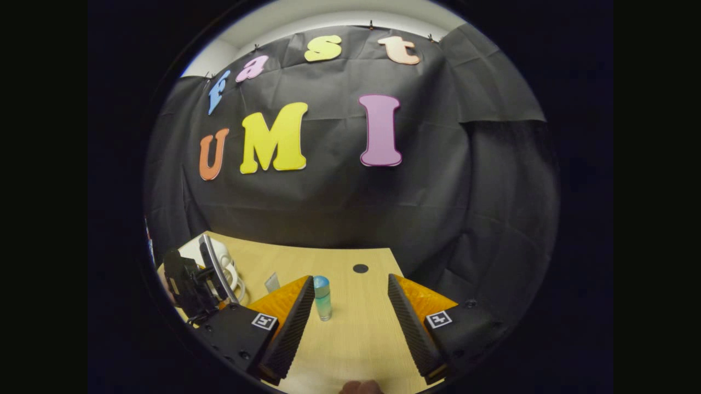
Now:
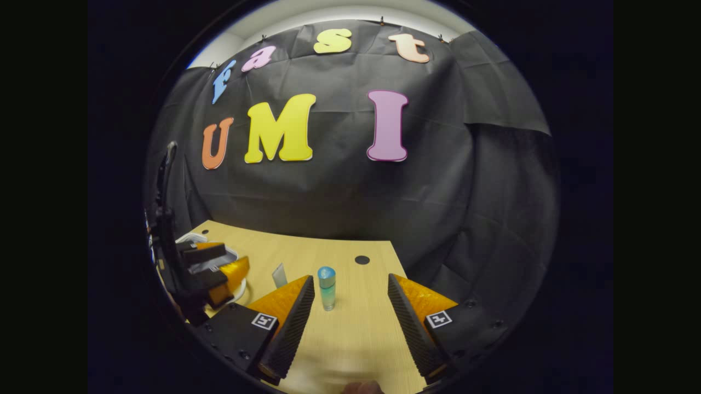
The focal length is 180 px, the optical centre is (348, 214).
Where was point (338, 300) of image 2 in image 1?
[334, 310]
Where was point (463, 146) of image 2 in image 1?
[459, 146]
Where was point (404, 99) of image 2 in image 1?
[396, 102]
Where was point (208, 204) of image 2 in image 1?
[207, 215]
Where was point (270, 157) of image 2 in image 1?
[265, 167]
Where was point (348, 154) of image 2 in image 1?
[341, 160]
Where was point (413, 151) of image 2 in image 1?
[407, 154]
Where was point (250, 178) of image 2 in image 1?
[246, 189]
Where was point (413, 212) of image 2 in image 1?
[411, 217]
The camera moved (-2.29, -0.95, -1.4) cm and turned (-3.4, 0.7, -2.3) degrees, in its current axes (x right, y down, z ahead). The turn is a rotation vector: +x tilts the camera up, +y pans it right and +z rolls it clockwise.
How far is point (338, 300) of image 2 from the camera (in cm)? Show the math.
Match in image 1: (334, 310)
Lens distortion: too large to triangulate
Depth ≈ 47.5 cm
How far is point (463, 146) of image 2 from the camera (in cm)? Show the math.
Match in image 1: (459, 146)
Lens distortion: too large to triangulate
Depth ≈ 64.6 cm
